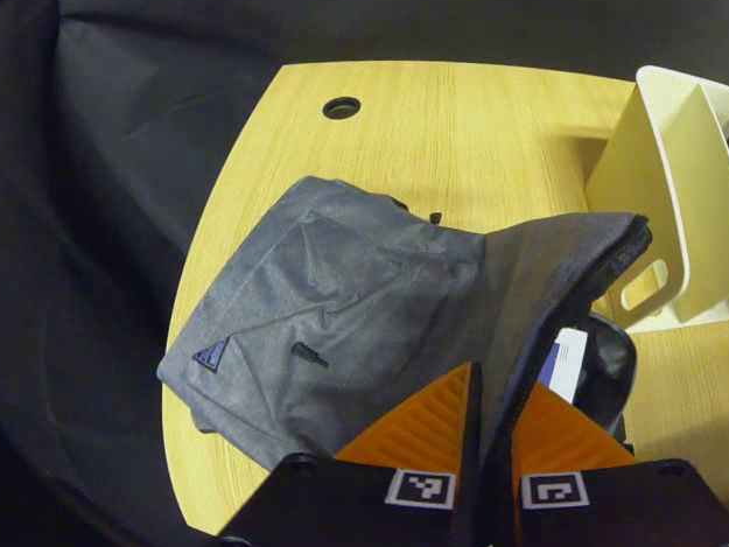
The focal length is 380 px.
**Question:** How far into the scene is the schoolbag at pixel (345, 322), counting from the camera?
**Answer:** Roughly 0.339 m

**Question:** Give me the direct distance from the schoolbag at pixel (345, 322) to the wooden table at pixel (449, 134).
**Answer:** Roughly 0.320 m

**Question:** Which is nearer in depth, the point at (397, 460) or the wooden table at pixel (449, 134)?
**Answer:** The point at (397, 460)

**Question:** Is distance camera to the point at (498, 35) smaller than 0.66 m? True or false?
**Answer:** True

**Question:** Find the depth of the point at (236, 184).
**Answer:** Roughly 0.478 m

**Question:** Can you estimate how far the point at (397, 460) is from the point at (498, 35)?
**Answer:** Roughly 0.623 m

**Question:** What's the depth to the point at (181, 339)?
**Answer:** Roughly 0.343 m

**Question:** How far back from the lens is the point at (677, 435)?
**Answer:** Roughly 0.253 m

